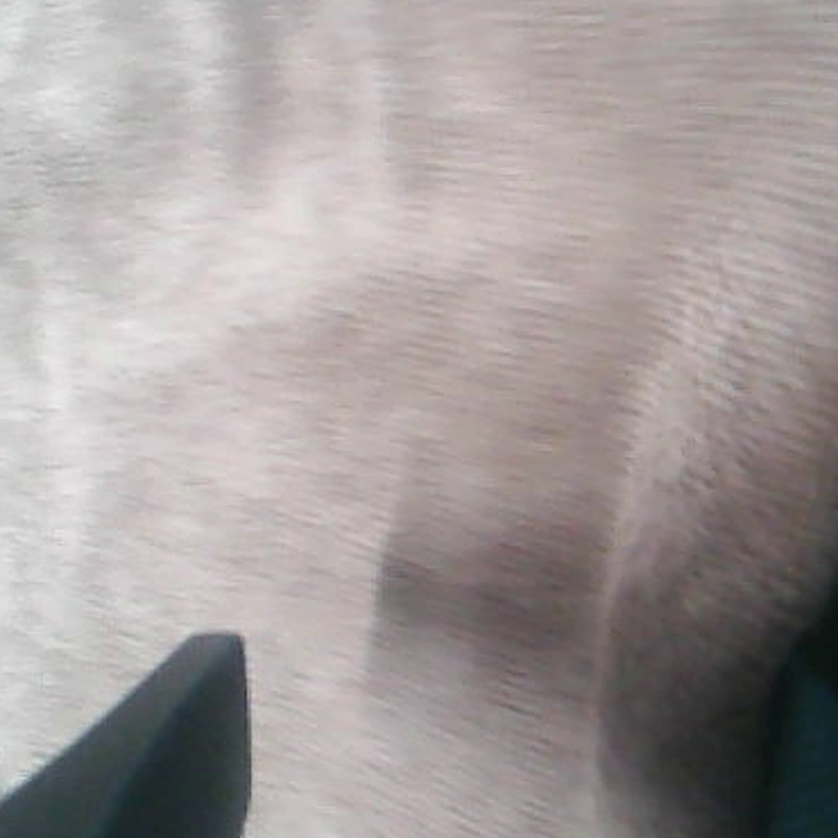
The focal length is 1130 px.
the towel located at [390, 365] lateral side vs the fingertips = Left.
forward reach from the jaw tips to the towel located at [390, 365] = 2.4 cm.
